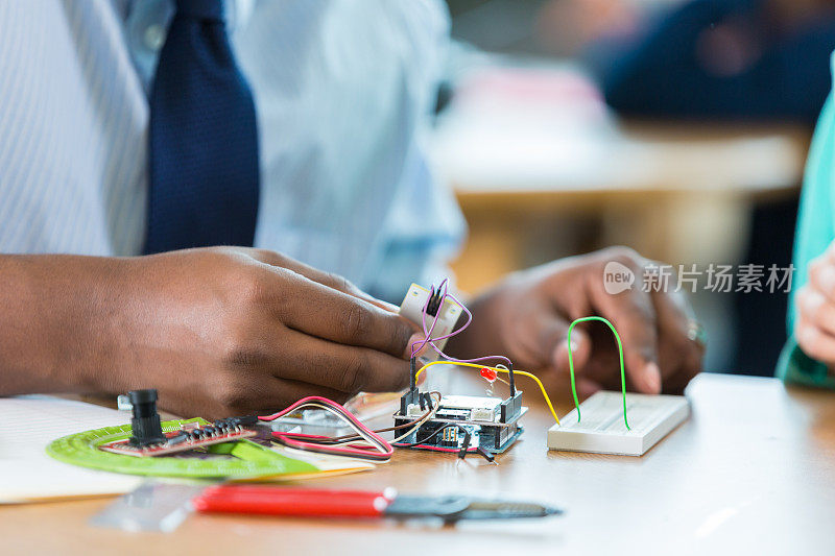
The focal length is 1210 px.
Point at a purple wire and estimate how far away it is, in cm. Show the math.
Location: (451, 333)
Edge pixels: (426, 300), (508, 366)
Size in the image = √((508 − 426)² + (366 − 300)²) = 105 px
Actual size ≈ 5.8 cm
Distance from the camera = focal length × actual size / size in the image = 1210 × 5.8 / 105 = 66.8 cm
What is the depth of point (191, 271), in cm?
65.0
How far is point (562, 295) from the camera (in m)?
0.919
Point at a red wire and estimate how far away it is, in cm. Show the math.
Location: (331, 450)
Edge pixels: (258, 417), (394, 450)
Size in the image = √((394 − 258)² + (450 − 417)²) = 140 px
Actual size ≈ 6.7 cm
Distance from the camera = focal length × actual size / size in the image = 1210 × 6.7 / 140 = 57.9 cm
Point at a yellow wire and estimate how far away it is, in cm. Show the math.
Location: (497, 370)
Edge pixels: (427, 363), (550, 399)
Size in the image = √((550 − 427)² + (399 − 363)²) = 128 px
Actual size ≈ 7.4 cm
Distance from the camera = focal length × actual size / size in the image = 1210 × 7.4 / 128 = 70.0 cm
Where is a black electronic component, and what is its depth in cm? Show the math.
Location: (145, 418)
Edge pixels: (141, 390), (148, 444)
Size in the image = √((148 − 141)² + (444 − 390)²) = 54 px
Actual size ≈ 2.6 cm
Distance from the camera = focal length × actual size / size in the image = 1210 × 2.6 / 54 = 58.3 cm
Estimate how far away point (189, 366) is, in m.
0.641
